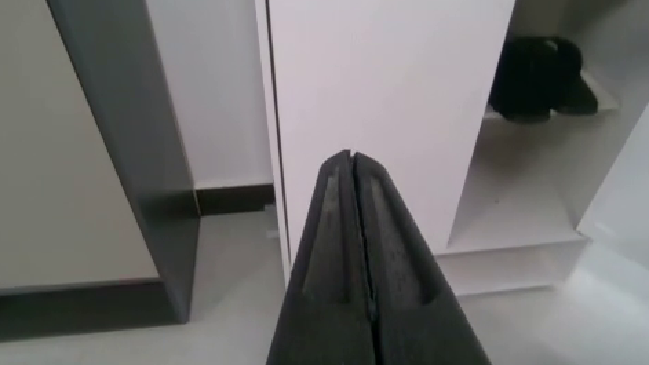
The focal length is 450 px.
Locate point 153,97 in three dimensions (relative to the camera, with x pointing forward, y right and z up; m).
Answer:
(0.627, -0.238, 0.118)

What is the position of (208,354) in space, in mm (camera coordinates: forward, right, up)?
(701, -181, -268)

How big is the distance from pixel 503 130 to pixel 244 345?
0.596 metres

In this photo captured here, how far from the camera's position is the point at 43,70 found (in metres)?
0.401

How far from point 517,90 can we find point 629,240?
0.868 feet

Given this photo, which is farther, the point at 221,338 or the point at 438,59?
the point at 221,338

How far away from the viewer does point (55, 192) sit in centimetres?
49.9

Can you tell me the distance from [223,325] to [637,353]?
0.646 m

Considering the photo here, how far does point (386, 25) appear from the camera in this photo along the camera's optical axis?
414 mm

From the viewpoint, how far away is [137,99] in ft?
1.818

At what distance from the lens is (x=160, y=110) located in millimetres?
655

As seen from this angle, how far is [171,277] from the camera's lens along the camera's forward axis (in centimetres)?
65.1

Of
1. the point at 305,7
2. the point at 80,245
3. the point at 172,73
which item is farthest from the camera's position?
the point at 172,73

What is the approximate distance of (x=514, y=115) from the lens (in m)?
0.568

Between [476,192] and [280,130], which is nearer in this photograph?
[280,130]

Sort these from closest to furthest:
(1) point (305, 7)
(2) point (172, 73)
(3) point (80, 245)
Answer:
(1) point (305, 7) < (3) point (80, 245) < (2) point (172, 73)

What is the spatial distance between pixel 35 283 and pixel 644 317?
0.927 m

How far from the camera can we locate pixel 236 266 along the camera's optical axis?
813mm

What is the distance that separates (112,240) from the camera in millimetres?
562

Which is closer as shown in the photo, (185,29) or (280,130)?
(280,130)

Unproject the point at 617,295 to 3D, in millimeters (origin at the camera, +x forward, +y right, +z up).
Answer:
(774, 492, -190)

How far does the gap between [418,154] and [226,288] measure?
17.02 inches

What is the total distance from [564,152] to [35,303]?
33.52 inches
